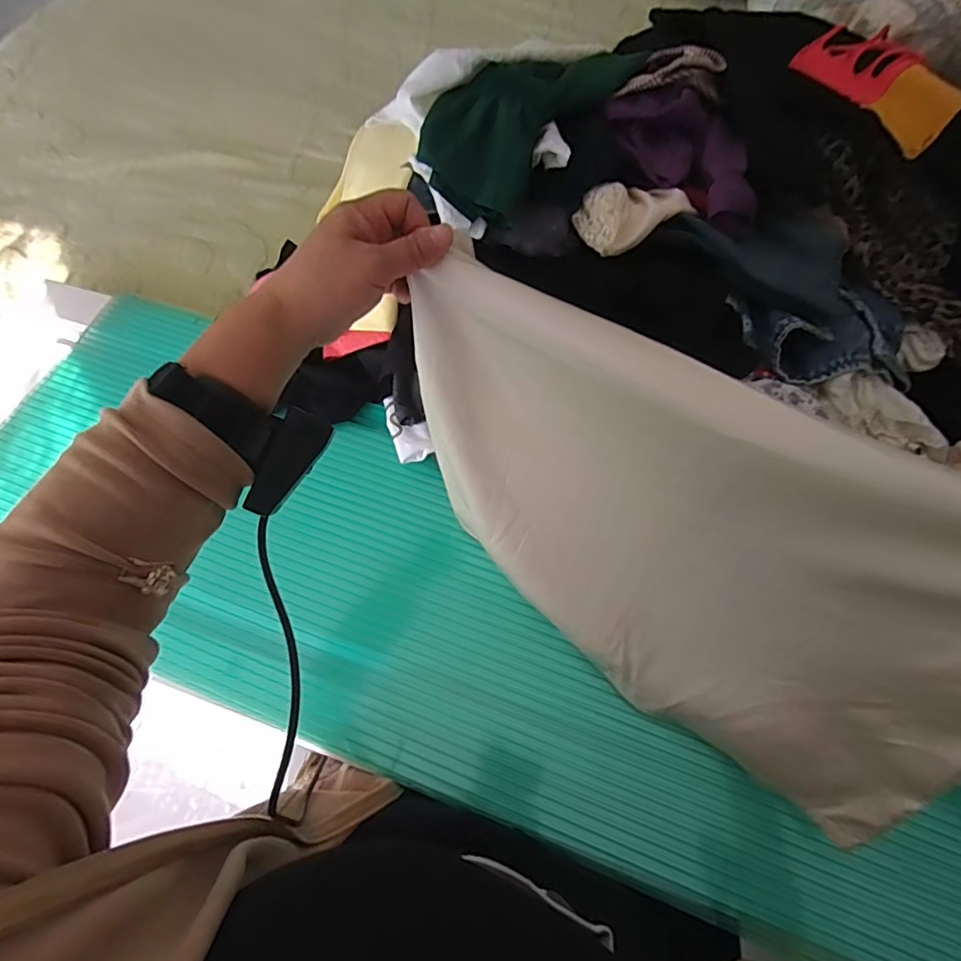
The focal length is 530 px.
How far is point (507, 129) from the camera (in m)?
0.491
